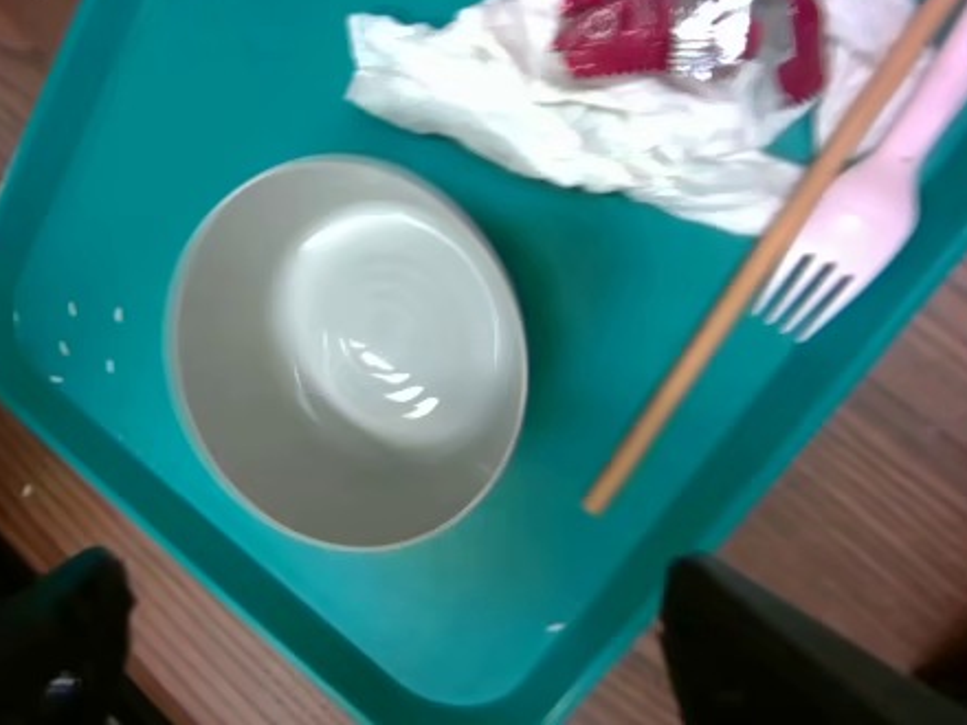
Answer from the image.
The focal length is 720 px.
Q: How far must the end effector travel sideways and vertically to aim directly at the teal tray at (x=471, y=627)?
A: 2.8 cm right, 14.0 cm down
Q: Would the teal tray at (x=471, y=627) remain out ahead of the end effector after it moves 20 cm forward?
A: Nope
